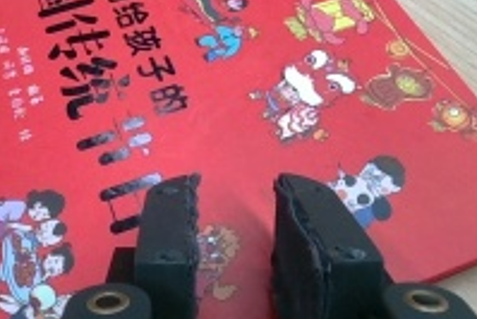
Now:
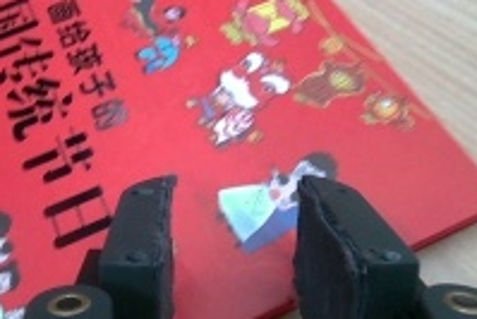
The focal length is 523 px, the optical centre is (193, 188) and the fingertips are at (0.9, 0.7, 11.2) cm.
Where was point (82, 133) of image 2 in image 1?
[140, 116]
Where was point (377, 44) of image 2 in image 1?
[442, 52]
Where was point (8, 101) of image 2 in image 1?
[61, 78]
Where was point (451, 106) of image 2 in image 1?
out of view
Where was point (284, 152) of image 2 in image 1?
[350, 153]
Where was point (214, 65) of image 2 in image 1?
[278, 59]
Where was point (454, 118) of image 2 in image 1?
out of view
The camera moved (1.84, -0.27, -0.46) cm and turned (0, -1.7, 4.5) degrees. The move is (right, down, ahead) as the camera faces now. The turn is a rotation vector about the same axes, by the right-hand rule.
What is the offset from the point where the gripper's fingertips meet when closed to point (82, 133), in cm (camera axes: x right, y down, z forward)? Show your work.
Same point in image 1: (140, 116)
Lens distortion: small
With the camera's turn undone = (140, 116) rotated by (0, 1.7, -4.5) degrees = (150, 120)
Parallax in x = 150 − 82 = 68 px
Pixels from centre = 150 − 193 = -43 px
Depth = (focal length × move right − pixels from centre × move ahead) ÷ parallax = (523 × 1.84 − (-43) × (-0.46)) ÷ 68 = (962.32 − 19.78) ÷ 68 = 942.54 ÷ 68 = 13.9 cm
Right of the camera = (x − centre x) × depth ÷ focal length = (82 − 193) × 13.9 ÷ 523 = -3.0 cm
Down from the camera = (y − centre y) × depth ÷ focal length = (133 − 188) × 13.9 ÷ 523 = -1.5 cm
From the fingertips = (right, down, depth) − fingertips = (-3.0, -1.5, 13.9) − (0.9, 0.7, 11.2) = (-3.9, -2.2, 2.7) cm
Is that point where the fingertips would close? no
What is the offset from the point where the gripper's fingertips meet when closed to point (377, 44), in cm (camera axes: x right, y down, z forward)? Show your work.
Same point in image 1: (442, 52)
Lens distortion: small
With the camera's turn undone = (442, 52) rotated by (0, 1.7, -4.5) degrees = (450, 30)
Parallax in x = 450 − 377 = 73 px
Pixels from centre = 450 − 193 = 257 px
Depth = (focal length × move right − pixels from centre × move ahead) ÷ parallax = (523 × 1.84 − 257 × (-0.46)) ÷ 73 = (962.32 − (-118.22)) ÷ 73 = 1080.54 ÷ 73 = 14.8 cm
Right of the camera = (x − centre x) × depth ÷ focal length = (377 − 193) × 14.8 ÷ 523 = 5.2 cm
Down from the camera = (y − centre y) × depth ÷ focal length = (44 − 188) × 14.8 ÷ 523 = -4.1 cm
From the fingertips = (right, down, depth) − fingertips = (5.2, -4.1, 14.8) − (0.9, 0.7, 11.2) = (4.3, -4.8, 3.6) cm
Is that point where the fingertips would close? no
